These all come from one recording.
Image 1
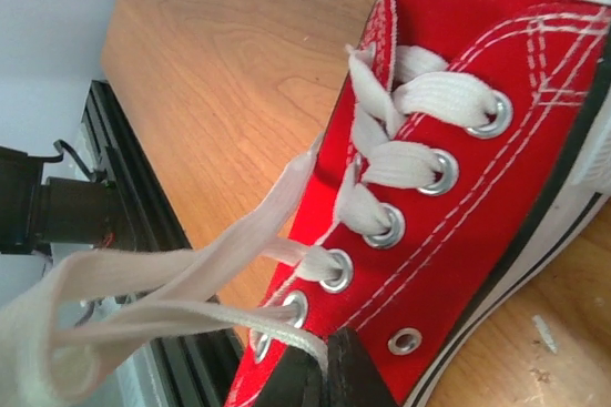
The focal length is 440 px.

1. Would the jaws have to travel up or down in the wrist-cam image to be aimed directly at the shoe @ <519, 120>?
Up
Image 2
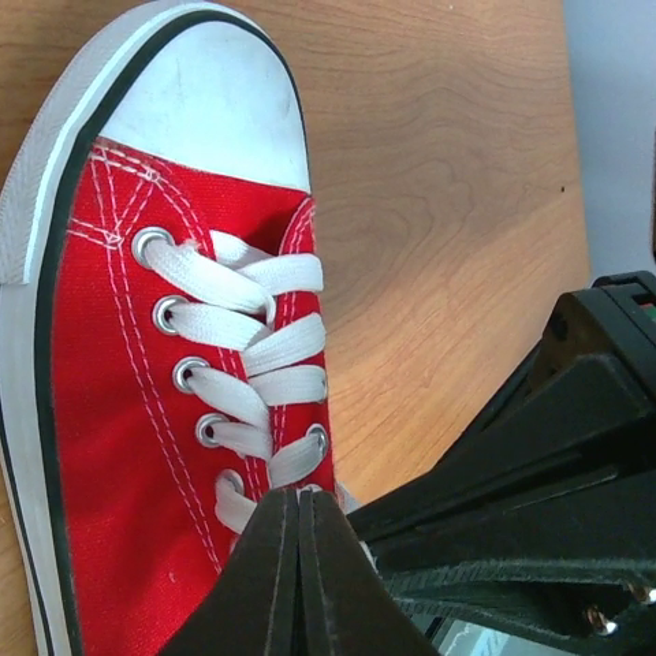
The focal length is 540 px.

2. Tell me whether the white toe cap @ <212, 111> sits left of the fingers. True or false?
True
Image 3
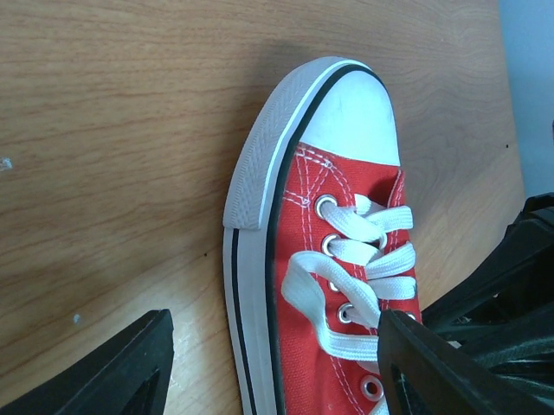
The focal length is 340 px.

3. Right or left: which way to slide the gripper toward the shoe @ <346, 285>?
Right
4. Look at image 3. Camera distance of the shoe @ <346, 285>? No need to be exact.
Approximately 14 cm
